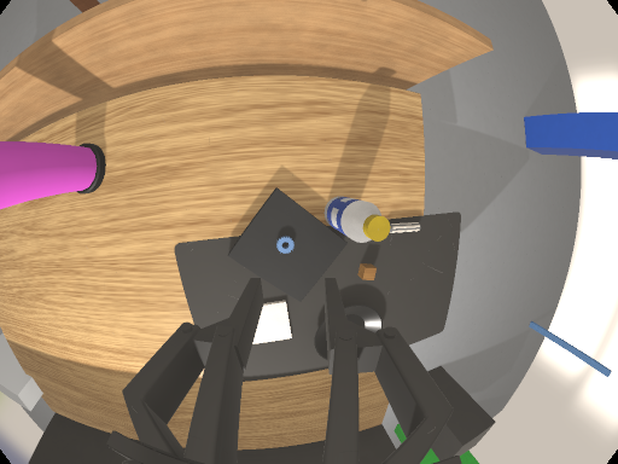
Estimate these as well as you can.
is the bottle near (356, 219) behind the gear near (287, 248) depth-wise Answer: No.
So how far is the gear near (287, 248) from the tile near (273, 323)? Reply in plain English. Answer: The distance from the gear near (287, 248) to the tile near (273, 323) is 15.4 centimeters.
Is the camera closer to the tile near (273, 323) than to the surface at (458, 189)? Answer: Yes.
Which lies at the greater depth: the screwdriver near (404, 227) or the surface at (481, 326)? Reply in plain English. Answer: Seen from the camera, of the screwdriver near (404, 227) and the surface at (481, 326) the further one is the surface at (481, 326).
